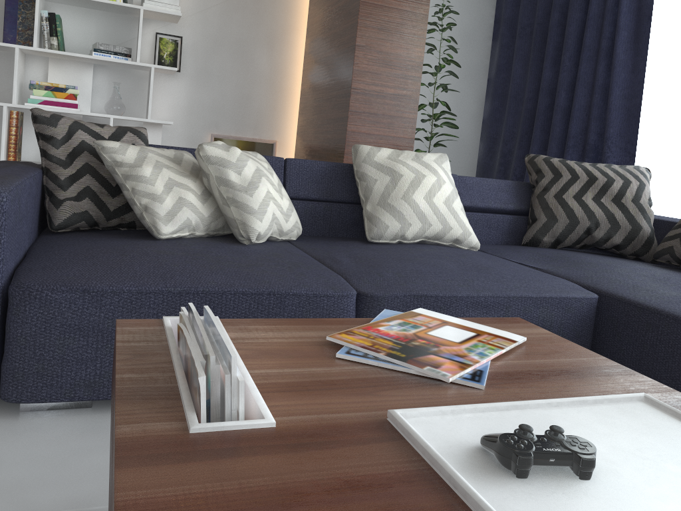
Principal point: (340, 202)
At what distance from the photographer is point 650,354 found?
1.69 meters

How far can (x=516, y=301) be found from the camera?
171 cm

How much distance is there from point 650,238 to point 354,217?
1311 millimetres

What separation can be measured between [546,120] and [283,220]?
2.84 m

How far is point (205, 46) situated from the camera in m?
4.26

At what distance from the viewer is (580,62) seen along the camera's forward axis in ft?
12.9

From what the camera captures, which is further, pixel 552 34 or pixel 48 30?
pixel 552 34

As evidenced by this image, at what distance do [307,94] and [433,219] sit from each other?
2.21 metres

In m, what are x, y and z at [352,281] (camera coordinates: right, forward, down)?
(0.03, 1.65, 0.22)

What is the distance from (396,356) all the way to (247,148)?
370 centimetres

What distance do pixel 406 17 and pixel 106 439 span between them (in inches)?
116

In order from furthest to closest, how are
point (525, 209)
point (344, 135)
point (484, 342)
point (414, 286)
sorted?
point (344, 135) → point (525, 209) → point (414, 286) → point (484, 342)

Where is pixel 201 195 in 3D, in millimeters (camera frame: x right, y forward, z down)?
(-467, 1970, -24)

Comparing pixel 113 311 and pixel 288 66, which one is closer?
pixel 113 311

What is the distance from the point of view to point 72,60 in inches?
155

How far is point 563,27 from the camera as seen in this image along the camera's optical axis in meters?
4.20

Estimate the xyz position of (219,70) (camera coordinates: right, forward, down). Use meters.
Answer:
(-0.89, 4.31, -0.97)

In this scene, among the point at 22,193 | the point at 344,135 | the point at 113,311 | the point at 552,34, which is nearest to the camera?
the point at 113,311

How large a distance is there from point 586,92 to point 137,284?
345cm

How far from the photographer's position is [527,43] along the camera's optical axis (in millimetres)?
4538

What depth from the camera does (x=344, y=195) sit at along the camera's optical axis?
2457 mm

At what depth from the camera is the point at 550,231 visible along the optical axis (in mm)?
2629

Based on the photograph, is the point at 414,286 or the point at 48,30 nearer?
the point at 414,286
